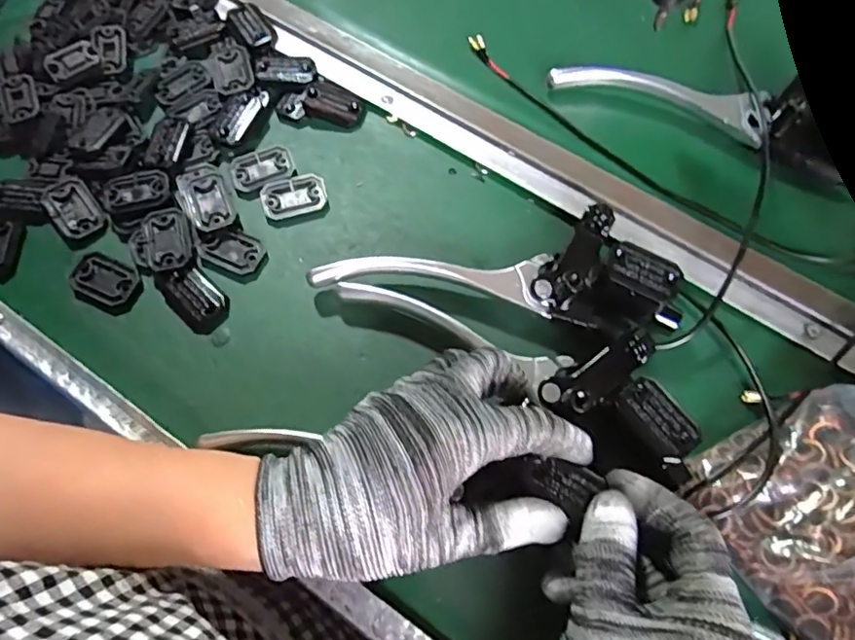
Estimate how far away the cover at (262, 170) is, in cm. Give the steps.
Endpoints: (231, 179), (292, 159)
Real size ≈ 4.3 cm
Size in the image = sqrt((292 - 231)^2 + (179 - 159)^2) = 64 px
Focal length ≈ 580 px
Depth = focal length * real size / size in the image = 580 * 4.3 / 64 = 39.0 cm
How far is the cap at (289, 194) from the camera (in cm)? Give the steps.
Endpoints: (261, 205), (326, 189)
Real size ≈ 4.3 cm
Size in the image = sqrt((326 - 261)^2 + (205 - 189)^2) = 67 px
Depth = focal length * real size / size in the image = 580 * 4.3 / 67 = 37.2 cm
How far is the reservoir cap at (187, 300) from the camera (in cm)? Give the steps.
Endpoints: (157, 275), (212, 332)
Real size ≈ 4.9 cm
Size in the image = sqrt((212 - 157)^2 + (332 - 275)^2) = 79 px
Depth = focal length * real size / size in the image = 580 * 4.9 / 79 = 36.0 cm
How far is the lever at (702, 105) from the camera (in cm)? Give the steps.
Endpoints: (551, 68), (763, 131)
Real size ≈ 14.5 cm
Size in the image = sqrt((763 - 551)^2 + (131 - 68)^2) = 221 px
Depth = focal length * real size / size in the image = 580 * 14.5 / 221 = 38.1 cm
